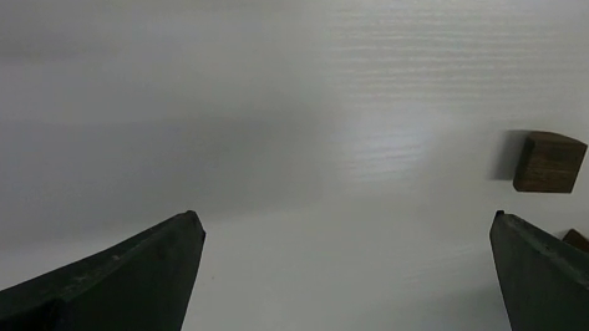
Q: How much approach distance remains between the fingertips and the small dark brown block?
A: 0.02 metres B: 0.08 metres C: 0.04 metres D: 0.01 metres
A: B: 0.08 metres
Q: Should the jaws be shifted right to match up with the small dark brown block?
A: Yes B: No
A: A: Yes
